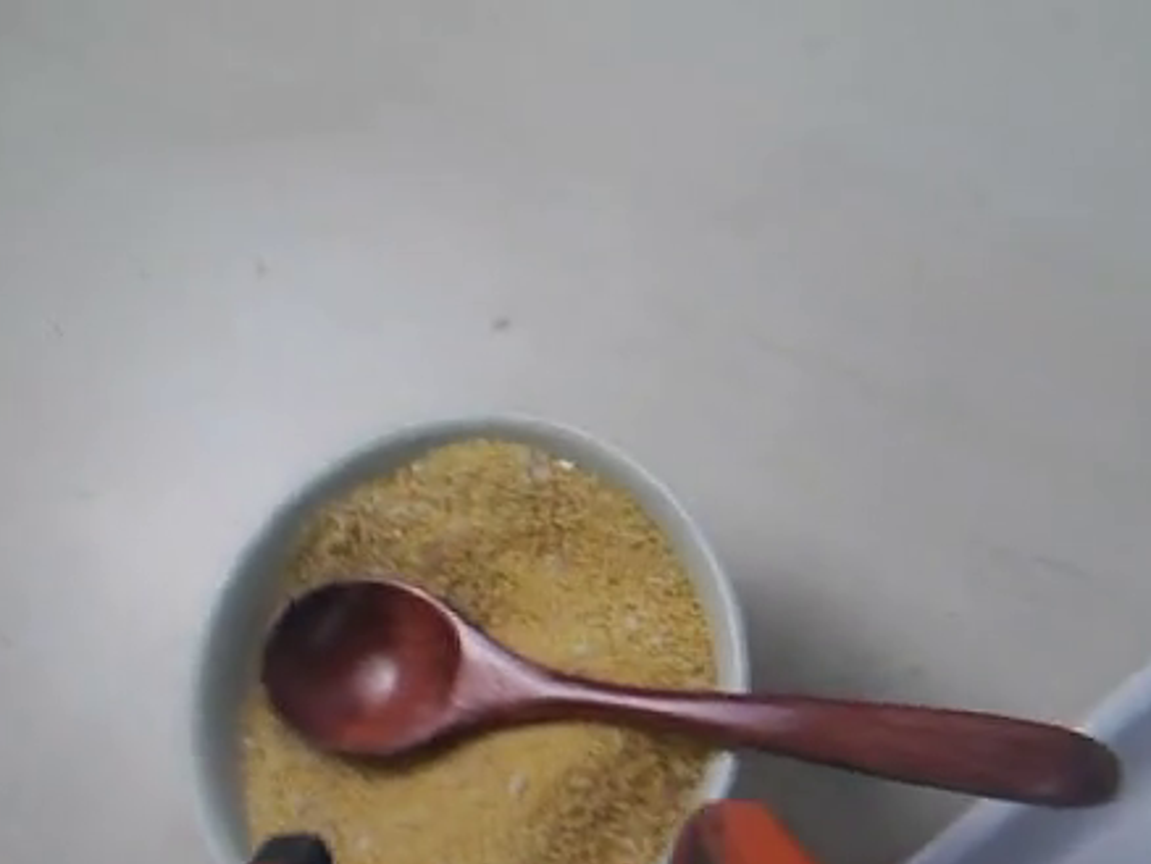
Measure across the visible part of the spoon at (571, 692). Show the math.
True span ≈ 17.1 cm
Endpoints: (263, 658), (1109, 752)
Span in the image = √((1109 − 263)² + (752 − 658)²) = 851 px
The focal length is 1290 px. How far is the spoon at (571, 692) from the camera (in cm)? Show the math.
Distance = focal length × true span ÷ span in the image = 1290 × 17.1 ÷ 851 = 25.9 cm
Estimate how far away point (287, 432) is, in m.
0.370
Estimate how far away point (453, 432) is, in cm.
29.0
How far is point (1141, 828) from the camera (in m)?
0.267
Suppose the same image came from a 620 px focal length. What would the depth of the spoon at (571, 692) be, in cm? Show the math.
Distance = focal length × true span ÷ span in the image = 620 × 17.1 ÷ 851 = 12.5 cm
